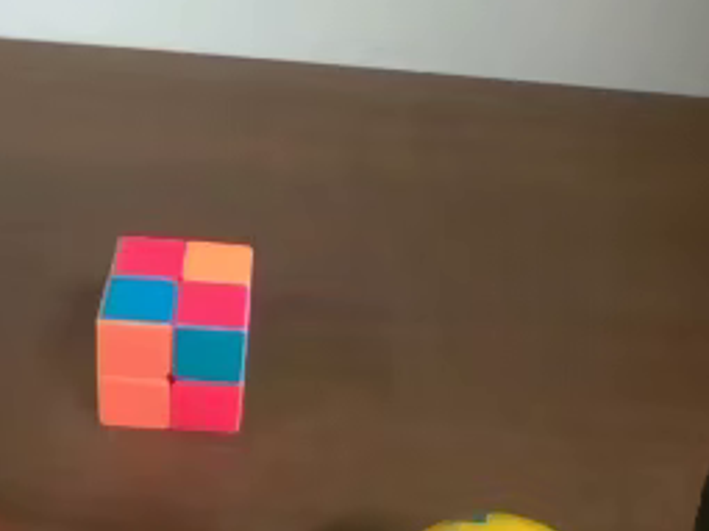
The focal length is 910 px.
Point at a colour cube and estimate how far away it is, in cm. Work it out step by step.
Location: (173, 318)
Opposite edges: (167, 426), (178, 240)
Apparent size = √((178 − 167)² + (426 − 240)²) = 186 px
Real size ≈ 6.7 cm
Depth = focal length × real size / apparent size = 910 × 6.7 / 186 = 32.8 cm
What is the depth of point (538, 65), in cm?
63.5
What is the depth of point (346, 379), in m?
0.359
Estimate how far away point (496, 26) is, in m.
0.619
